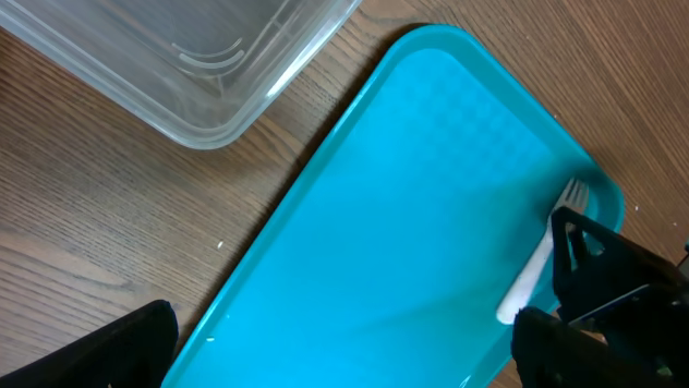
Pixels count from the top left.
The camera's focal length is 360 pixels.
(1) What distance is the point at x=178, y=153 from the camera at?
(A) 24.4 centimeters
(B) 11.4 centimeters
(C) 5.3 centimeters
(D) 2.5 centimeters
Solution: A
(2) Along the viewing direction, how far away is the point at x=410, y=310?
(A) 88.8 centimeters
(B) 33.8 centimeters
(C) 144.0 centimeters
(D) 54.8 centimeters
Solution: B
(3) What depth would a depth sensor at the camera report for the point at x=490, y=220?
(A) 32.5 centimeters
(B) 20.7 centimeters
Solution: A
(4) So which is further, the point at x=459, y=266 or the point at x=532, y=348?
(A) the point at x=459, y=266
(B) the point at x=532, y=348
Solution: A
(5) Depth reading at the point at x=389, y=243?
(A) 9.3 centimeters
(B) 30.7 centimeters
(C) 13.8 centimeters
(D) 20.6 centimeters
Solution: B
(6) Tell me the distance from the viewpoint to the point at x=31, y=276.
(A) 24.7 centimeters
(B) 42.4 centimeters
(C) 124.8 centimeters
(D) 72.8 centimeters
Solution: A
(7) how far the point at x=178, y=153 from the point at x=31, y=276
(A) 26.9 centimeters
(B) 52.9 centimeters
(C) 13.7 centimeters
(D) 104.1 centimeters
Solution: C
